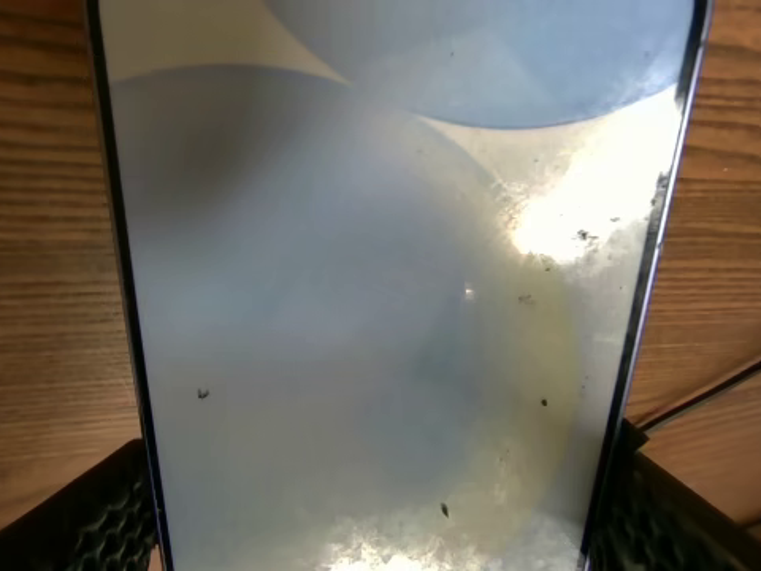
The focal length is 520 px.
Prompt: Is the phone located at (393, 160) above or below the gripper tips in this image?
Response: In the image, the phone located at (393, 160) is above the gripper tips.

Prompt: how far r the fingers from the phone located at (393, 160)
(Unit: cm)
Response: The phone located at (393, 160) is 5.9 cm away.

